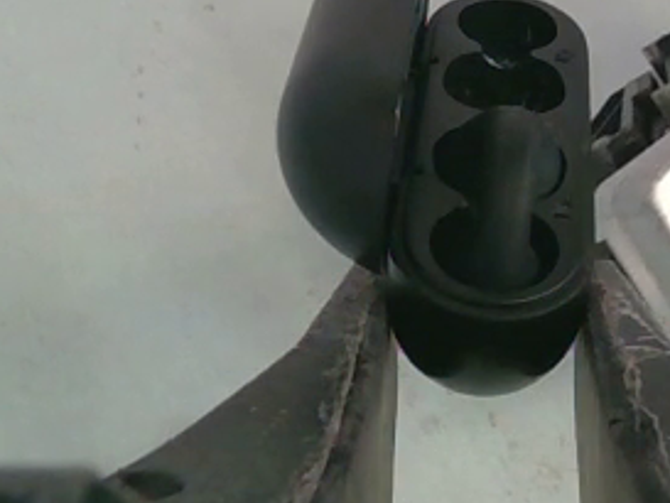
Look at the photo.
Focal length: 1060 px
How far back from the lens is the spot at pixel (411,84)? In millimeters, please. 130 mm
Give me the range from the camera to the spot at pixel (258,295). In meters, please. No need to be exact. 0.37 m
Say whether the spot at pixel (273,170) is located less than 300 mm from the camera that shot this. no
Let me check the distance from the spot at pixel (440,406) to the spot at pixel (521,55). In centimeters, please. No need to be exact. 22 cm
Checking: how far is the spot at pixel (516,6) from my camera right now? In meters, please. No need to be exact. 0.15 m
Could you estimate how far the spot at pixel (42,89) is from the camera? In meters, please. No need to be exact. 0.42 m
